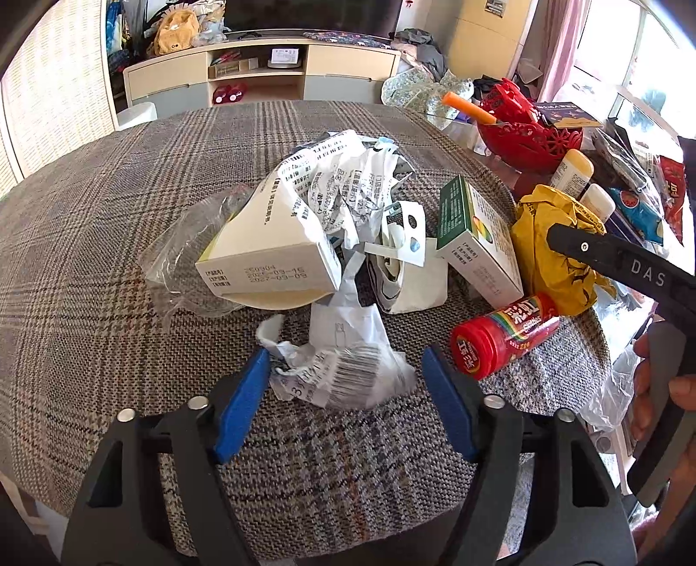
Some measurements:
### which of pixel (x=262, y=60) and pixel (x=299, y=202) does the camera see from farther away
Pixel (x=262, y=60).

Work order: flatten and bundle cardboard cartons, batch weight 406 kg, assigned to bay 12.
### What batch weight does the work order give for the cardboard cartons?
The batch weight is 406 kg.

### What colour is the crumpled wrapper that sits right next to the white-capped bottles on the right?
Yellow

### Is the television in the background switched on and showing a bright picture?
No, its screen is dark.

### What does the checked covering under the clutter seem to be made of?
It seems to be made of woven fabric.

